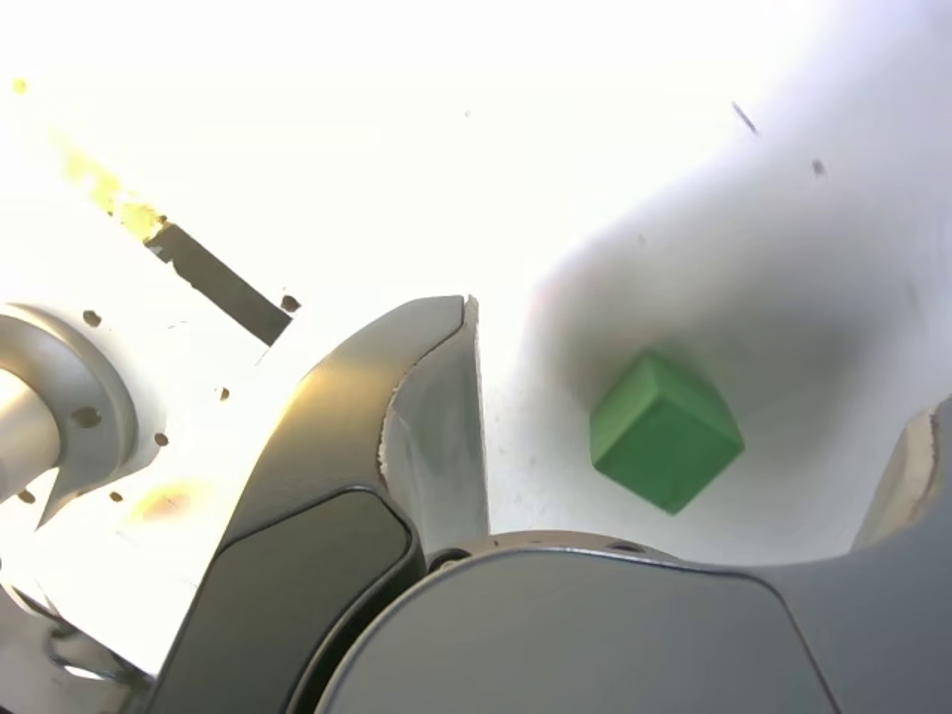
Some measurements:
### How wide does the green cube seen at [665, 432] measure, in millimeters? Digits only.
52

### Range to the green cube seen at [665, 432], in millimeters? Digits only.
207

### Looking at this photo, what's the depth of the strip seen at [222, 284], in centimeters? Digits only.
26

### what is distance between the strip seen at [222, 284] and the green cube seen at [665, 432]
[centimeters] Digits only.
20

